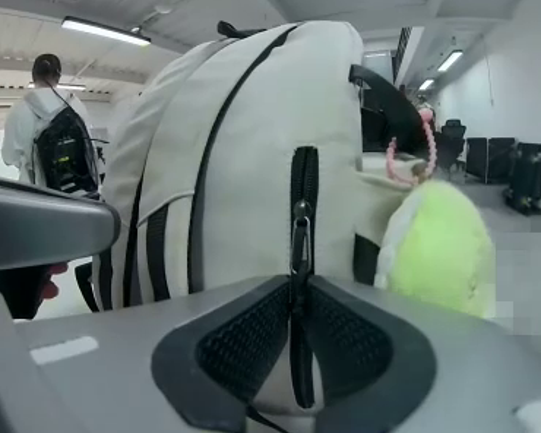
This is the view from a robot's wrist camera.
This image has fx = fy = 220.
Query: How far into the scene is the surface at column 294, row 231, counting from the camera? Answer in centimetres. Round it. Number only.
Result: 12
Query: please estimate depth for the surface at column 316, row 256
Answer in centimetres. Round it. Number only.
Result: 12
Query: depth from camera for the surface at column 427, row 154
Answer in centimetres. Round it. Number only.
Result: 12
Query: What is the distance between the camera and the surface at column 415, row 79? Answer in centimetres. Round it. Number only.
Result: 348
